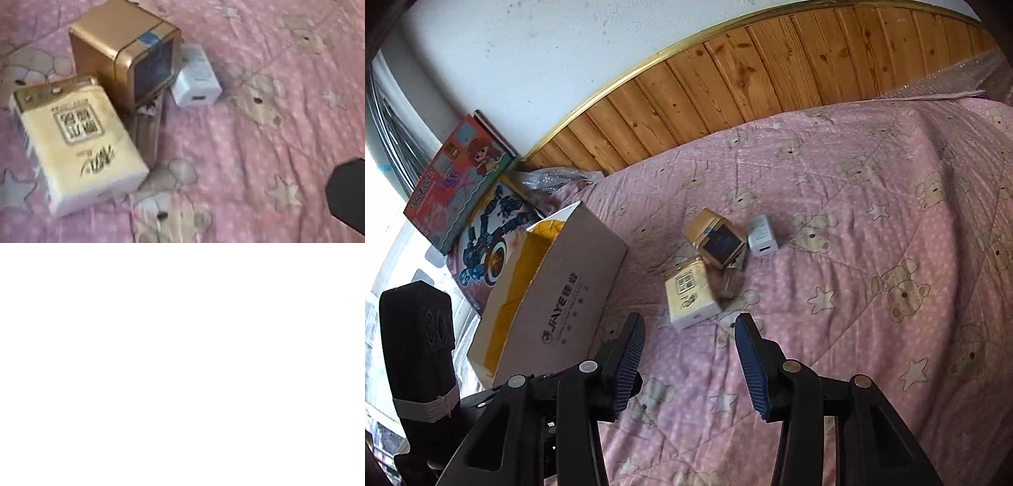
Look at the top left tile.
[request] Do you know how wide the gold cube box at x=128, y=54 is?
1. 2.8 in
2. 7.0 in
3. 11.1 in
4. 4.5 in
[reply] 1
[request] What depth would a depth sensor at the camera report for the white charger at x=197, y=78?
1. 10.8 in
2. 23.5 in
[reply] 1
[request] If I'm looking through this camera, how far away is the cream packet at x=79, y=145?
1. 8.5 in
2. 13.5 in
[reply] 1
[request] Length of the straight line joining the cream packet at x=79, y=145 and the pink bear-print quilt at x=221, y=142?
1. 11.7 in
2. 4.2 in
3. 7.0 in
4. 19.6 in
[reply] 2
